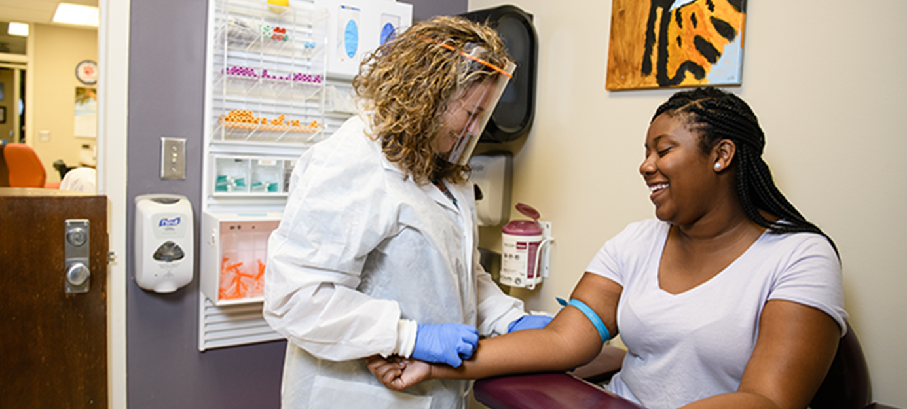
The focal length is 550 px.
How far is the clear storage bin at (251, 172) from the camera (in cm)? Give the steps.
Edges: (209, 172), (290, 174)
True size ≈ 31.0 cm
Size in pixels = sqrt((290 - 209)^2 + (174 - 172)^2) = 81 px
Distance = focal length * true size / size in pixels = 550 * 31.0 / 81 = 210.5 cm
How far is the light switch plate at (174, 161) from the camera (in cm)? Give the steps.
Edges: (173, 137), (173, 179)
True size ≈ 15.4 cm
Size in pixels = 179 - 137 = 42 px
Distance = focal length * true size / size in pixels = 550 * 15.4 / 42 = 201.7 cm
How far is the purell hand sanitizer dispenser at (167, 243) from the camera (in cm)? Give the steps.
Edges: (164, 194), (164, 293)
True size ≈ 34.5 cm
Size in pixels = 293 - 194 = 99 px
Distance = focal length * true size / size in pixels = 550 * 34.5 / 99 = 191.7 cm
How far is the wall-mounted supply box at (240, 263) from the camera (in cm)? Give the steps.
Edges: (240, 214), (240, 304)
True size ≈ 32.3 cm
Size in pixels = 304 - 214 = 90 px
Distance = focal length * true size / size in pixels = 550 * 32.3 / 90 = 197.4 cm
